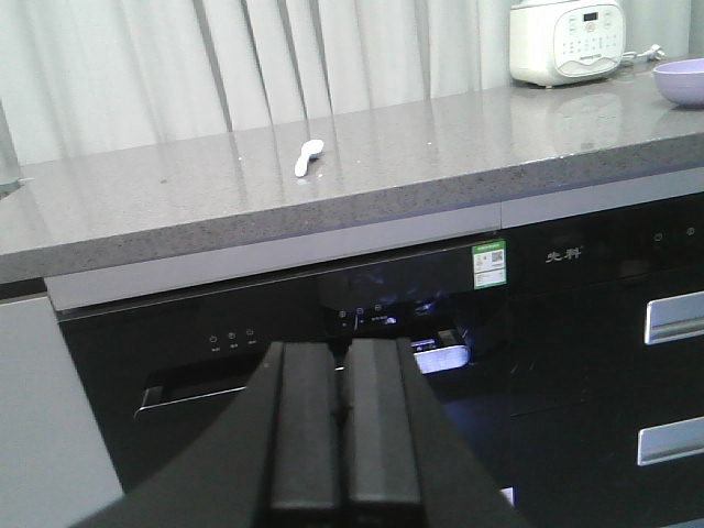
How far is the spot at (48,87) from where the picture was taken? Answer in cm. That's 122.4 centimetres.
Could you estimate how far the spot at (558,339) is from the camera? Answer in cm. Its depth is about 81.3 centimetres.
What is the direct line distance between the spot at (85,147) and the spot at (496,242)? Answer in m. roughly 0.990 metres
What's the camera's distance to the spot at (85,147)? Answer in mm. The camera is 1277 millimetres from the spot at (85,147).
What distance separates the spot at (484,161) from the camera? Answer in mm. Roughly 734 millimetres from the viewpoint.
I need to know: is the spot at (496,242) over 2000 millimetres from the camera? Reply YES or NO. NO
